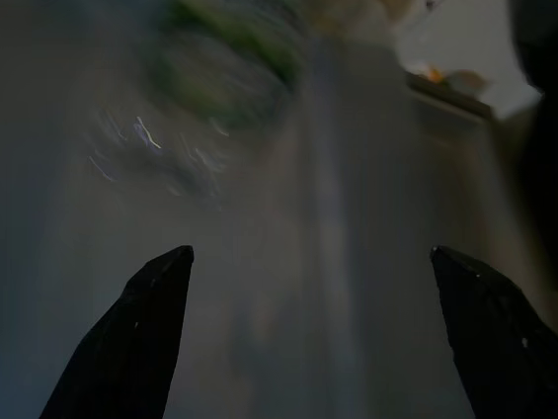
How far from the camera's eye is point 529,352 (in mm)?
68

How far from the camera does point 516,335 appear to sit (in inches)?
2.79

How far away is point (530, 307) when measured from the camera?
7.5 centimetres

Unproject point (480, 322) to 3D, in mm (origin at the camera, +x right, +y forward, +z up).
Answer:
(41, 81, -23)

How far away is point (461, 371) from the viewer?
8.8cm

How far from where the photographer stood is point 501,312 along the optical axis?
7.5cm

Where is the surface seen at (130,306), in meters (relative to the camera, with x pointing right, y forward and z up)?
(-0.028, 0.077, -0.018)

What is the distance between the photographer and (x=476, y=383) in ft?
0.267

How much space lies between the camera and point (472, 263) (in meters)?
0.091

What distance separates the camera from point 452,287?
93 mm

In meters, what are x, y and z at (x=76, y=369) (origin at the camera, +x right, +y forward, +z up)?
(-0.033, 0.066, -0.026)

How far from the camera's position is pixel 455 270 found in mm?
93
